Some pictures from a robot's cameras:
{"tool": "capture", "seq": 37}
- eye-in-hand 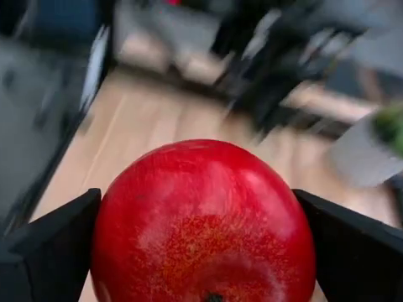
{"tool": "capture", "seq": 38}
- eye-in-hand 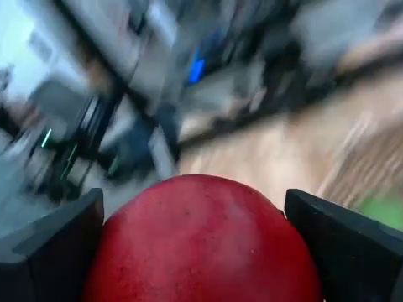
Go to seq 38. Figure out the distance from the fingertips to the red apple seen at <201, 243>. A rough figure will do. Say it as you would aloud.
Four centimetres.
